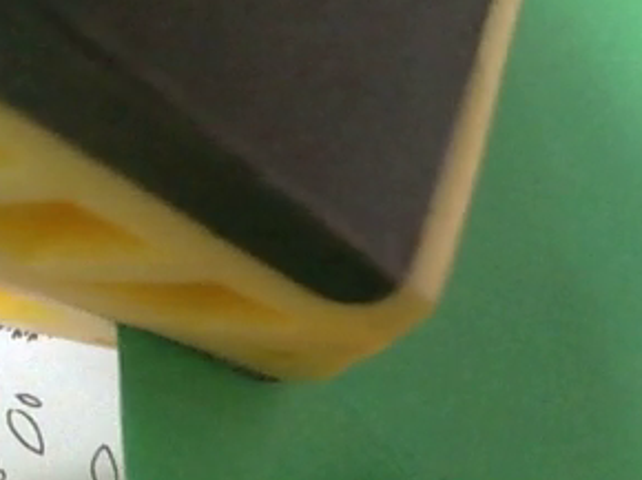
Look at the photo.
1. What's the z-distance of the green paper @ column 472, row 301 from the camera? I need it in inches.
About 4.5 inches from the camera.
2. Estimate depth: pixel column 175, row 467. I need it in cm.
Around 7.2 centimetres.
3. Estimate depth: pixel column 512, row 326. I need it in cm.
Somewhere near 11.5 centimetres.
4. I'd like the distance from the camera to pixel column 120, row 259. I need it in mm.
40 millimetres.
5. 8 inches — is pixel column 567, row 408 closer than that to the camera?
Yes
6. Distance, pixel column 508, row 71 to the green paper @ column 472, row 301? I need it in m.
Roughly 0.037 metres in a straight line.
